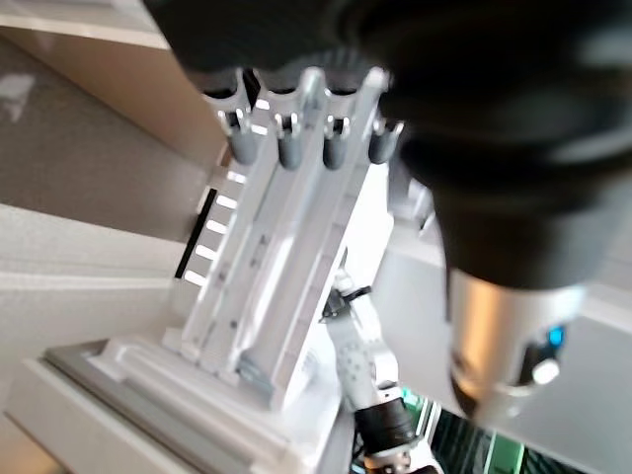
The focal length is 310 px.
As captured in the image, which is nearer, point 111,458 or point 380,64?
point 380,64

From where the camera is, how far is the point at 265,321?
0.268 metres

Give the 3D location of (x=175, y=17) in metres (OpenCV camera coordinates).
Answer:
(-0.033, -0.052, 0.068)

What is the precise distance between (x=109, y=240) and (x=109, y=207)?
86 millimetres

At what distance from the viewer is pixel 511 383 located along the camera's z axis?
0.305ft

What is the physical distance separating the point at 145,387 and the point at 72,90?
621 mm

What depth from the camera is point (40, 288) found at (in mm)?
700

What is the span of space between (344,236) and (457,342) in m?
0.171

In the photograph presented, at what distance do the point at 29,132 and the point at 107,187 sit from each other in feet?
0.551

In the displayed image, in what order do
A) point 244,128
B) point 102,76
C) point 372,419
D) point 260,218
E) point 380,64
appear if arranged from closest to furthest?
point 380,64, point 244,128, point 260,218, point 372,419, point 102,76

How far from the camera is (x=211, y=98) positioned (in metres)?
0.118

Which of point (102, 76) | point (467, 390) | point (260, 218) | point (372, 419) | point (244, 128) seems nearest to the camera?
point (467, 390)

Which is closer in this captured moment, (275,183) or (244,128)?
(244,128)

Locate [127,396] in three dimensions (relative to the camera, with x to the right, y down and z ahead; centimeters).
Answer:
(-13.9, 10.1, 22.1)

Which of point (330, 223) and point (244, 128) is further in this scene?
point (330, 223)

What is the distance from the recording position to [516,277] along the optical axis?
69 millimetres

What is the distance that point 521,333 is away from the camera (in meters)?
0.079

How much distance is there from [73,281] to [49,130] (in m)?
0.358

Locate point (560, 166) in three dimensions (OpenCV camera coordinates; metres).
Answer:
(0.040, -0.015, 0.052)

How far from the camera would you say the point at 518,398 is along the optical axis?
3.86 inches

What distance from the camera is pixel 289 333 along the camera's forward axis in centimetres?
25.5

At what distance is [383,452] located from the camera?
0.336 metres

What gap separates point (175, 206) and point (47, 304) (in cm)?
37.2
